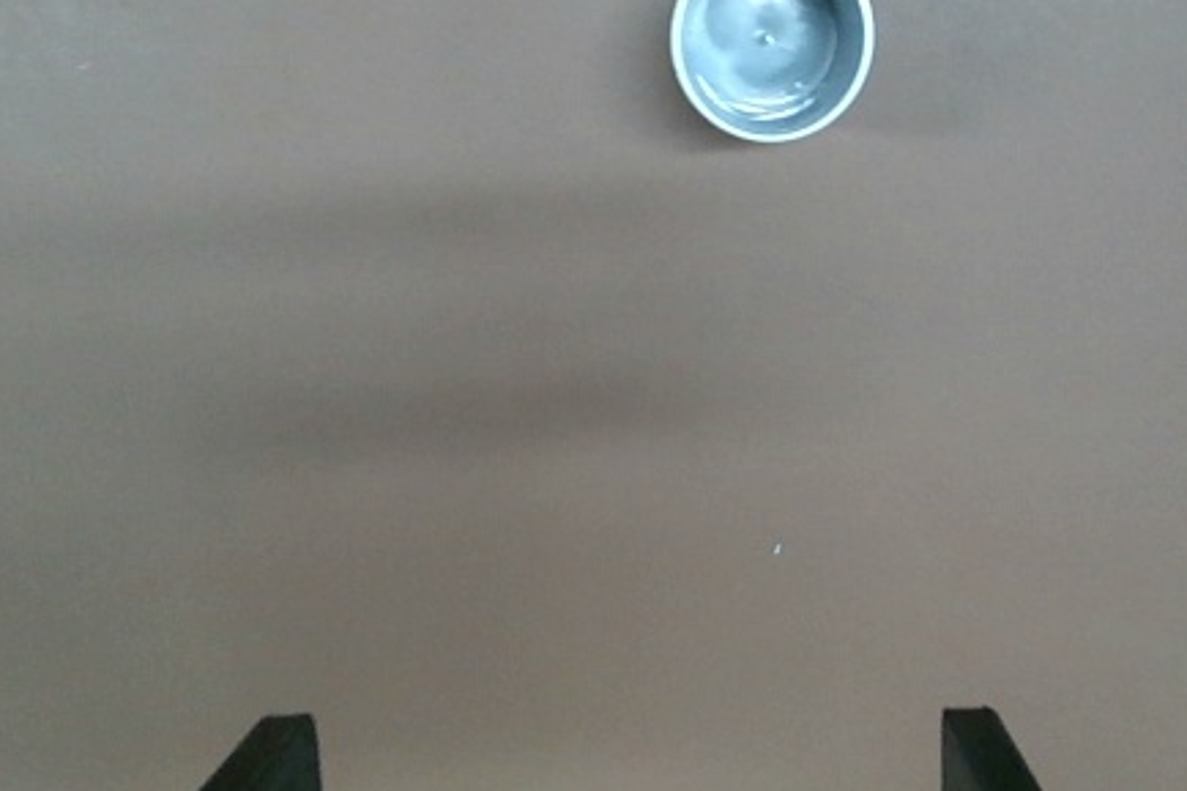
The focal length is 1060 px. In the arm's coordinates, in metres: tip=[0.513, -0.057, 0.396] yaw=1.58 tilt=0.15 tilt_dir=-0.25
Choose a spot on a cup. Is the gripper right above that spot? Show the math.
Cup: at (772, 15)
Where the gripper would land: (704, 256)
Error right in the picture ~ 0.033 m
Error up in the picture ~ 0.120 m
Picture right, in the arm's axes = (cos(yaw), sin(yaw)) = (cos(1.58), sin(1.58)) = (-0.009, 1.000)
Picture up, in the arm's axes = (-sin(yaw), cos(yaw)) = (-1.000, -0.009)
Move = error right * picture right + error up * picture up = 0.033 * (-0.009, 1.000) + 0.120 * (-1.000, -0.009) = (-0.120, 0.032) m
New position = tip + move = (0.513, -0.057) + (-0.120, 0.032) = (0.393, -0.025) m
Length of the move = sqrt((-0.120)**2 + 0.032**2) = 0.124 m
Lined up (within 0.02 m)? 0.124 >= 0.02, so no
